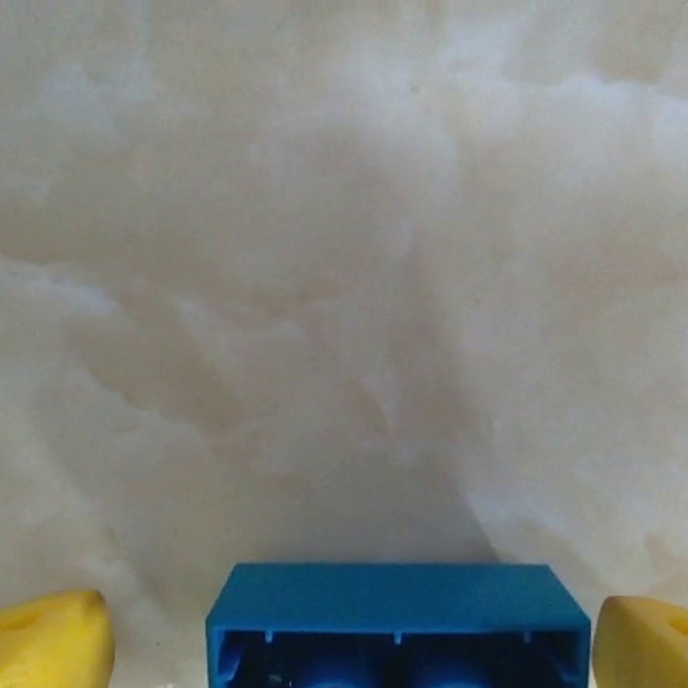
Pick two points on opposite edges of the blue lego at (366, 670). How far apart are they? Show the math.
Physical size ≈ 4.6 cm
Edge pixels: (208, 670), (588, 670)
Size in pixels = 588 - 208 = 380 px
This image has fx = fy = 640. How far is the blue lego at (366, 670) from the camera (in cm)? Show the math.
Depth = focal length × physical size / size in pixels = 640 × 4.6 / 380 = 7.7 cm
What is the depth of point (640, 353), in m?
0.097
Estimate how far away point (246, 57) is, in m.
0.094
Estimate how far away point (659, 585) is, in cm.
10.1
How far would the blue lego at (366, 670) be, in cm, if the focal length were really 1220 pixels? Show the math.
Depth = focal length × physical size / size in pixels = 1220 × 4.6 / 380 = 14.8 cm
